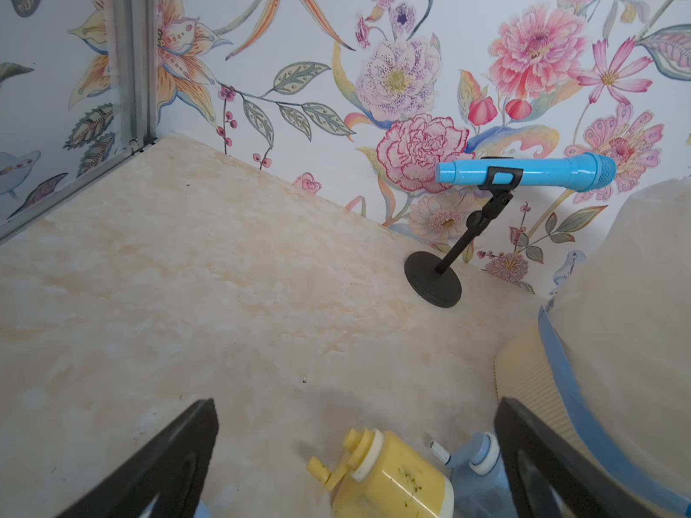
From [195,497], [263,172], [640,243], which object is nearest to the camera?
[195,497]

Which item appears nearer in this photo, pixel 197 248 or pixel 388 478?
pixel 388 478

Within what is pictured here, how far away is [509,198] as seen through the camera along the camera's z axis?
39.9 cm

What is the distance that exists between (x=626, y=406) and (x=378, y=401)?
0.225 m

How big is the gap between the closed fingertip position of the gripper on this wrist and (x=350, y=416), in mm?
234

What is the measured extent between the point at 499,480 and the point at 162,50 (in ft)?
2.094

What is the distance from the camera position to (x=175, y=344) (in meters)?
0.286

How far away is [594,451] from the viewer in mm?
269

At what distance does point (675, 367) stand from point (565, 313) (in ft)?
0.361

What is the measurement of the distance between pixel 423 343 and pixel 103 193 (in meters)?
0.449

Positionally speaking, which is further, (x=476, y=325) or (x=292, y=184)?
(x=292, y=184)

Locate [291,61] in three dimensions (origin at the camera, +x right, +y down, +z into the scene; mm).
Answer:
(-78, -270, 421)

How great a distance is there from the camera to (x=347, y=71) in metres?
0.420

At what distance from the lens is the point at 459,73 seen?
1.331ft

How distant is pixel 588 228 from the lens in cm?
53.5

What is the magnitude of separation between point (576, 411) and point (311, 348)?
0.923ft

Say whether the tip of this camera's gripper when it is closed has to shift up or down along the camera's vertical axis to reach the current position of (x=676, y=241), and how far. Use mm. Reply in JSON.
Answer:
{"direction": "up", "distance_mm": 62}

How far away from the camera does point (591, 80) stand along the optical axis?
0.392 metres

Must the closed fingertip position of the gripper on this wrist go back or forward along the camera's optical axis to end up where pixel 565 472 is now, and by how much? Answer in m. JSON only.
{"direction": "back", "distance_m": 0.030}

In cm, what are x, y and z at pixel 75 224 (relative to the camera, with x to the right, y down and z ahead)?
(-28.9, -3.5, 32.4)

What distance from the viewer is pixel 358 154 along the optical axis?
0.495m

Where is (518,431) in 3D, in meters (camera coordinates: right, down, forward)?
(0.051, 0.047, 0.084)

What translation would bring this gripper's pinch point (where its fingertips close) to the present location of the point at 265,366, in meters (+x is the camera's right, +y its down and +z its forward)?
(-0.086, 0.055, 0.209)

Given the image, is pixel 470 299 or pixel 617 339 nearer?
pixel 617 339

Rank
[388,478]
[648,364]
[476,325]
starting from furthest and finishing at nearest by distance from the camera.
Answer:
1. [476,325]
2. [648,364]
3. [388,478]

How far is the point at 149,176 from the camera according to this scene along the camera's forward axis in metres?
0.413

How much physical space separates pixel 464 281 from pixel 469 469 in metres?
0.339
